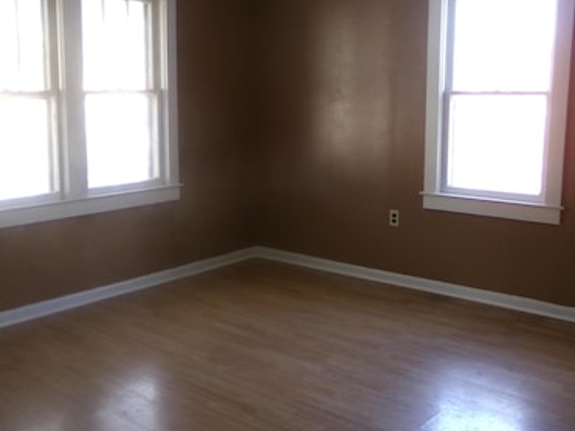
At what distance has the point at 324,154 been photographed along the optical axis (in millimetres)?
5403

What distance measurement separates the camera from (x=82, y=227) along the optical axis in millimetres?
4491

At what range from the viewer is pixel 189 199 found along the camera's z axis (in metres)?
5.27

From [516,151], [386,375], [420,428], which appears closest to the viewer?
[420,428]

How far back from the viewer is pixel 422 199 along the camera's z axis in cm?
490

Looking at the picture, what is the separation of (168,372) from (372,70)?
2.76 m

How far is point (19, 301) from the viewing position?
417 cm

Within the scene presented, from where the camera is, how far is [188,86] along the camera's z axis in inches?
202

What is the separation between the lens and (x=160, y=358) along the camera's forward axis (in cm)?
367

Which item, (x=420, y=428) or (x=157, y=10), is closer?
(x=420, y=428)

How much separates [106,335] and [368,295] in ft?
6.26

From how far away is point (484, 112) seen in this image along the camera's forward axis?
15.1 ft

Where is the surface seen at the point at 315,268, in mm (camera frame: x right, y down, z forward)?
(227, 445, 5578)

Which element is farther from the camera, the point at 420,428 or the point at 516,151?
the point at 516,151

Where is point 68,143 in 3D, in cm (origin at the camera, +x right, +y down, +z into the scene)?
(-145, -48, 432)

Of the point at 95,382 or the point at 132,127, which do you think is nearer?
the point at 95,382

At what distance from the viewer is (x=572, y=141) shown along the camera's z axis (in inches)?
166

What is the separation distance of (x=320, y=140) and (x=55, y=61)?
2179 mm

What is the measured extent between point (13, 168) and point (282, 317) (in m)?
1.98

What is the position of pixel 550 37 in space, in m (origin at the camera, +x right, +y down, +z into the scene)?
(1.65, -1.12, 4.24)

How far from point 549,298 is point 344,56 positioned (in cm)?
229

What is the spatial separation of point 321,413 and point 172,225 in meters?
2.45

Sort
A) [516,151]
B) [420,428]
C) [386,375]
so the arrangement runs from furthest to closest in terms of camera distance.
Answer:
[516,151] > [386,375] > [420,428]
